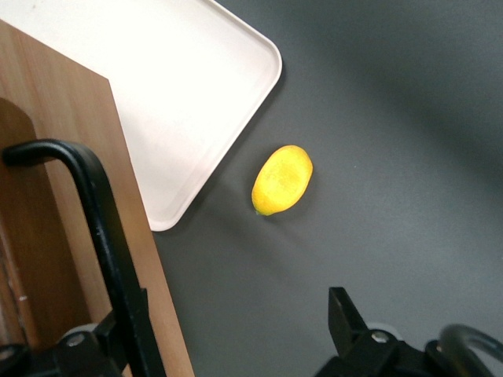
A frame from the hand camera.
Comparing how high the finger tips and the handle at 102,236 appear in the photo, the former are lower.
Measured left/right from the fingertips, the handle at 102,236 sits 4.5 cm to the left.
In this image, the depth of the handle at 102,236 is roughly 10.8 cm.
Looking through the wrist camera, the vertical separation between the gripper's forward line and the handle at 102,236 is 4.2 cm up.
